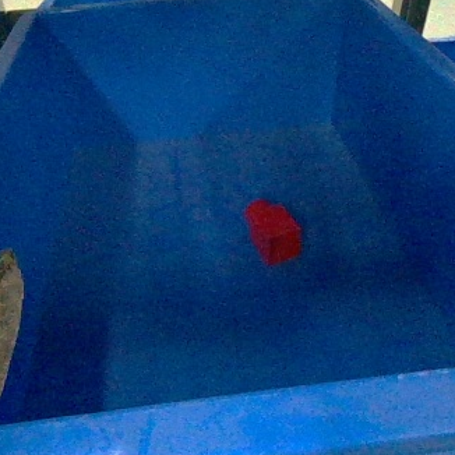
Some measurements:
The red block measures 4.3 cm across.
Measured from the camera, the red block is 47.7 cm away.
